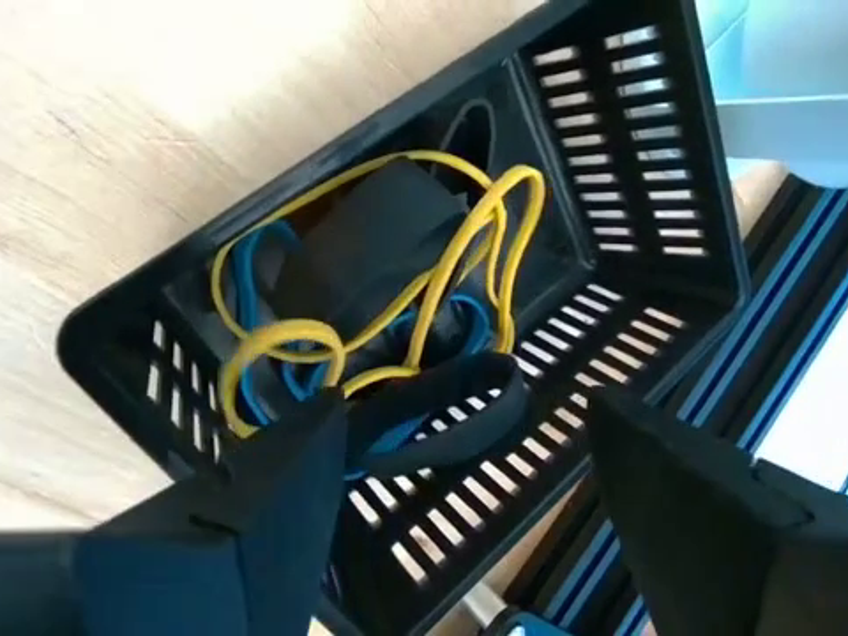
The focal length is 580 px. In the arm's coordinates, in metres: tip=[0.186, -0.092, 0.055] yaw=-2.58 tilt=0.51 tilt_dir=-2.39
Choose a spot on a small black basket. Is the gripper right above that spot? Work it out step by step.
Small black basket: at (589, 76)
Where the gripper would land: (365, 339)
Error right in the picture ≈ 0.071 m
Error up in the picture ≈ 0.069 m
Picture right, in the arm's axes = (cos(yaw), sin(yaw)) = (cos(-2.58), sin(-2.58)) = (-0.846, -0.533)
Picture up, in the arm's axes = (-sin(yaw), cos(yaw)) = (0.533, -0.846)
Move = error right × picture right + error up × picture up = 0.071 × (-0.846, -0.533) + 0.069 × (0.533, -0.846) = (-0.023, -0.096) m
New position = tip + move = (0.186, -0.092) + (-0.023, -0.096) = (0.163, -0.188) m
Distance to move = √((-0.023)² + (-0.096)²) = 0.099 m
Lined up (within 0.02 m)? 0.099 ≥ 0.02, so no
